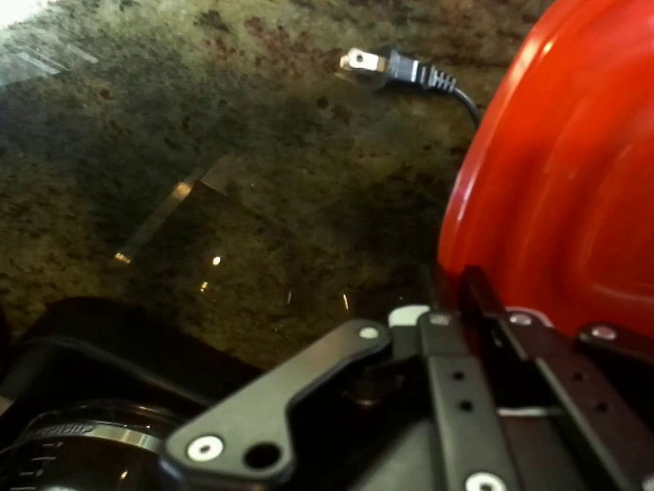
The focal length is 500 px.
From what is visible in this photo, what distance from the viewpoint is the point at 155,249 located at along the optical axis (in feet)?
0.993

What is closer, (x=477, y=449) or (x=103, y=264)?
(x=477, y=449)

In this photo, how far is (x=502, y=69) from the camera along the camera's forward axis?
240 mm

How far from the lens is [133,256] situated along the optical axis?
306 millimetres

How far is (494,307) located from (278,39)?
17.4 cm

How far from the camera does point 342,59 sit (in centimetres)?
22.6

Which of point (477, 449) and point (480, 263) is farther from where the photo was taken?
point (480, 263)

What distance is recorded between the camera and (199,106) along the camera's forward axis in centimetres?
26.2

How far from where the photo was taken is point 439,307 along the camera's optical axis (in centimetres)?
13.5

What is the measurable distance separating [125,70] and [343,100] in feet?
0.361

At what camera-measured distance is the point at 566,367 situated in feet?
0.319

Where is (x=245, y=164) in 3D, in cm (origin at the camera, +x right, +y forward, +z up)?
(-4.4, 27.4, 4.4)

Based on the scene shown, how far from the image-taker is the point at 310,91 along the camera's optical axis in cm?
25.3

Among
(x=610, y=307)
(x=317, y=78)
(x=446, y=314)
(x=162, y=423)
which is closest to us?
(x=446, y=314)

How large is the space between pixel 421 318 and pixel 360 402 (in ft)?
0.086

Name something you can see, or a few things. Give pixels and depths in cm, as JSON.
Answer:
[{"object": "red lid", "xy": [639, 191], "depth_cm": 15.9}, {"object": "power plug", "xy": [400, 69], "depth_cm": 22.5}]

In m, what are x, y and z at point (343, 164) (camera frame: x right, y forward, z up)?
(0.009, 0.269, 0.044)

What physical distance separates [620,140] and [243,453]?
143mm
